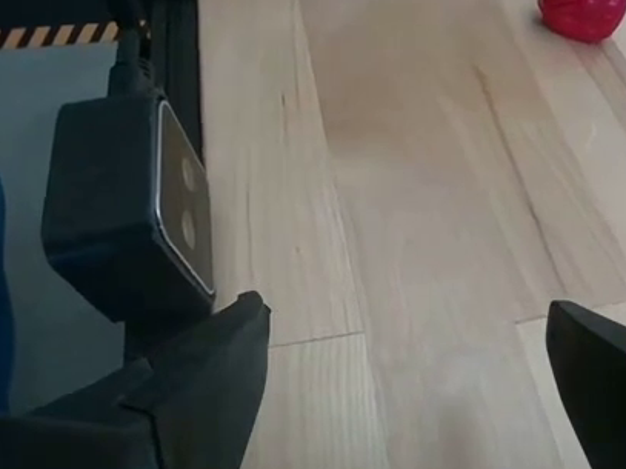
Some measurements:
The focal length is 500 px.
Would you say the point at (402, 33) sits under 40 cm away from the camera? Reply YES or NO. YES
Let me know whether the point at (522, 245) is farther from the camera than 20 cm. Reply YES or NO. NO
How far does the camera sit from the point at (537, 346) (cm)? Around 14.5 cm.
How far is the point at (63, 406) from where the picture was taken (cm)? The camera is 6.3 cm from the point at (63, 406).
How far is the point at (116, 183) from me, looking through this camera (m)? Roughly 0.113 m.
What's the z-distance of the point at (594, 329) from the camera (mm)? Somewhere near 84 mm.
